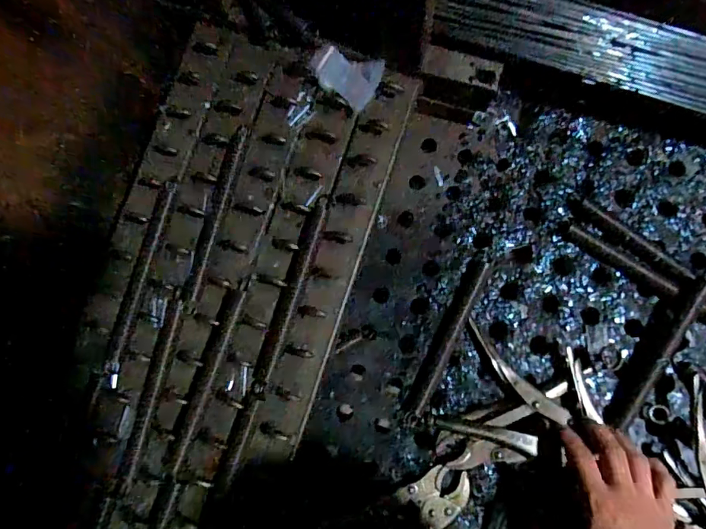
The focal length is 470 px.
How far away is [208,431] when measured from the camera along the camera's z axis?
0.51 metres

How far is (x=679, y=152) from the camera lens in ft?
1.89

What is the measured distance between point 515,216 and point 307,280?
0.909ft

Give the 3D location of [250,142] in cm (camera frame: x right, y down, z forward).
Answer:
(-12.1, -14.4, 55.5)

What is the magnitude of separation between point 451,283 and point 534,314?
0.11 metres

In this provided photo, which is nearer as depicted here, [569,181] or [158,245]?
[158,245]

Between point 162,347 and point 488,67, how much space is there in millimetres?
474

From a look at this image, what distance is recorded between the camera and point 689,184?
0.57 metres

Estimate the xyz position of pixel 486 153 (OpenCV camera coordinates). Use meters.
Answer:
(0.172, -0.143, 0.608)

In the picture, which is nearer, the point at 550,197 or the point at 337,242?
the point at 337,242

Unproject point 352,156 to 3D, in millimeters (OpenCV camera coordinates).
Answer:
(0, -124, 541)

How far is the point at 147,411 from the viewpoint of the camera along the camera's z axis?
1.698ft

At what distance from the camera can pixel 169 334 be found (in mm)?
528

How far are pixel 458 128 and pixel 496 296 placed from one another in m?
0.22

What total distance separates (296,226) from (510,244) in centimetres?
26.6

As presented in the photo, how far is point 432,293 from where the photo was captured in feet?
1.93

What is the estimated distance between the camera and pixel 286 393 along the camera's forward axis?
19.95 inches

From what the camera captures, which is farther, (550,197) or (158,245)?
(550,197)

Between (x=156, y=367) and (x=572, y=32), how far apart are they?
57.0 cm

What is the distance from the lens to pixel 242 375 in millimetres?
517

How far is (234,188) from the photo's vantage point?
546 mm
